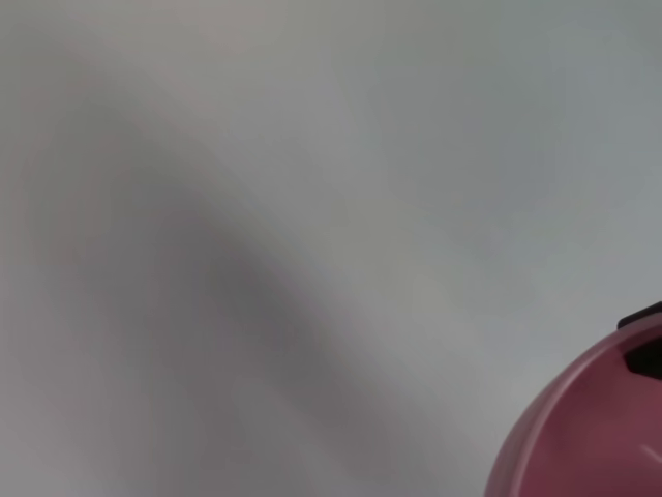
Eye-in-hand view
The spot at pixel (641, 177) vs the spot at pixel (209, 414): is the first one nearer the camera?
no
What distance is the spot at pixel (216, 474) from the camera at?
12.3 inches
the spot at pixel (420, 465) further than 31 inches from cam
no
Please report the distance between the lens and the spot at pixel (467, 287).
14.0 inches
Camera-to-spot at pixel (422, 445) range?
13.6 inches
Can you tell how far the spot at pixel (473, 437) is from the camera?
13.9 inches
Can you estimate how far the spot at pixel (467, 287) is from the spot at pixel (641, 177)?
5.1 inches
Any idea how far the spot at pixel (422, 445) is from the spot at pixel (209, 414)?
4.6 inches
